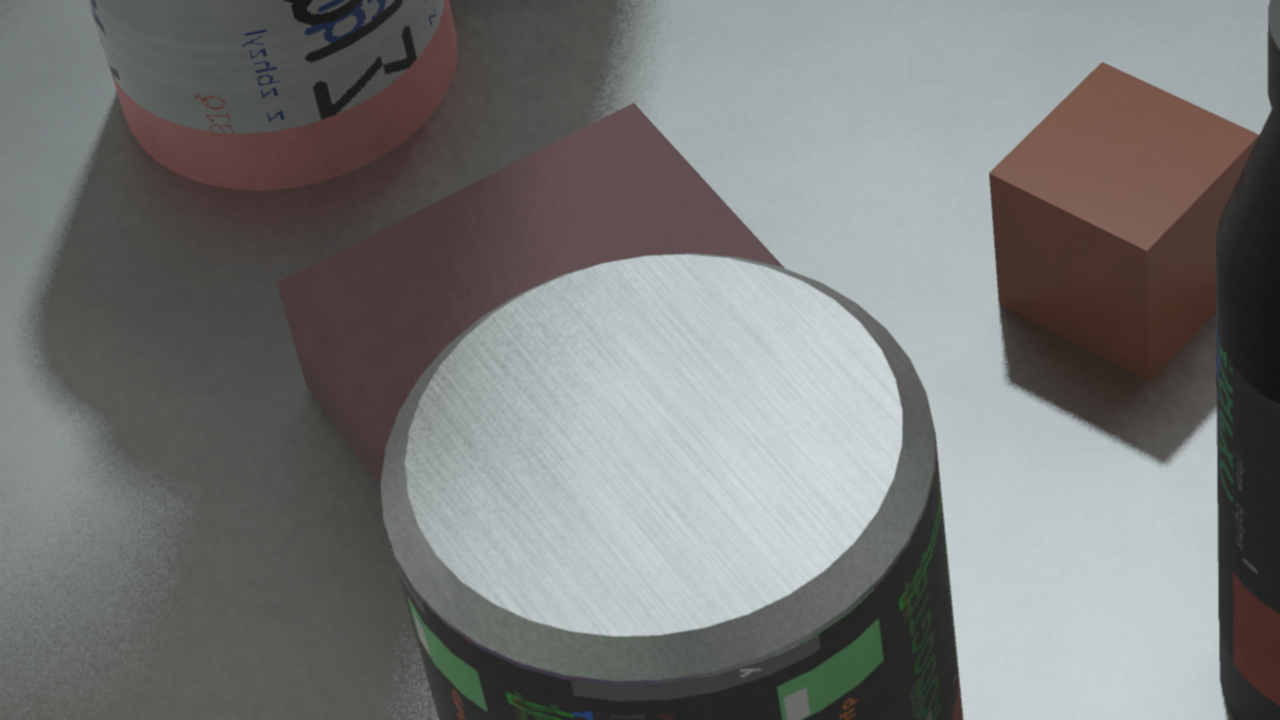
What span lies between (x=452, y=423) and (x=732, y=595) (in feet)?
0.162

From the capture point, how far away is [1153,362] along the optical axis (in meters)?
0.610

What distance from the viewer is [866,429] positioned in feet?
1.536

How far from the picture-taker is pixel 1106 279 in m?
0.602

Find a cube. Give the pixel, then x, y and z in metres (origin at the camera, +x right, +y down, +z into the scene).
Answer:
(1117, 218), at (0.079, -0.023, 0.594)

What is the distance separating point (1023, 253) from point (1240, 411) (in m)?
0.112

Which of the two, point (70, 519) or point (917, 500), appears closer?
point (917, 500)

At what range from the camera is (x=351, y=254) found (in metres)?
0.617

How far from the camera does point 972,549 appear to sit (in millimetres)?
593

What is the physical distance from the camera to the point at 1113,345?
61.3cm

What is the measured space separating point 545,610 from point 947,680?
0.225 ft

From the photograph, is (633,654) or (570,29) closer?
(633,654)

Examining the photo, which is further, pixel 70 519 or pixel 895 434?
pixel 70 519

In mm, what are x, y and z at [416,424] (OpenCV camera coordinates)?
(-30, 9, 479)

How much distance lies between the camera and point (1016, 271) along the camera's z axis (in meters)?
0.619

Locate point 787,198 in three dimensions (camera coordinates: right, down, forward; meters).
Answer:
(0.027, -0.029, 0.653)

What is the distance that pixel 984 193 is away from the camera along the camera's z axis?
2.124ft

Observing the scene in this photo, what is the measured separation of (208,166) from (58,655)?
11.1 cm
